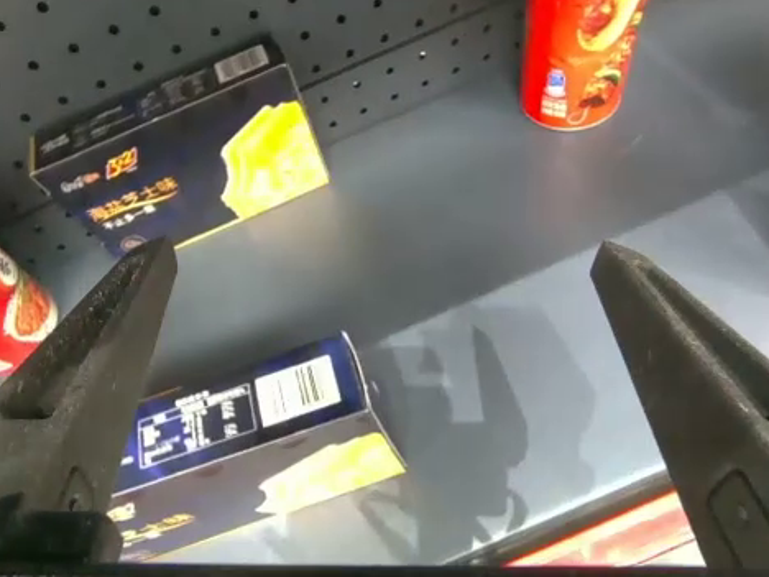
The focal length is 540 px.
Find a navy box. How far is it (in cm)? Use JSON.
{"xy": [189, 152], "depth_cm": 32.6}
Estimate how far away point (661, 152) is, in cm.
35.0
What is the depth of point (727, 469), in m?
0.078
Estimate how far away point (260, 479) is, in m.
0.217
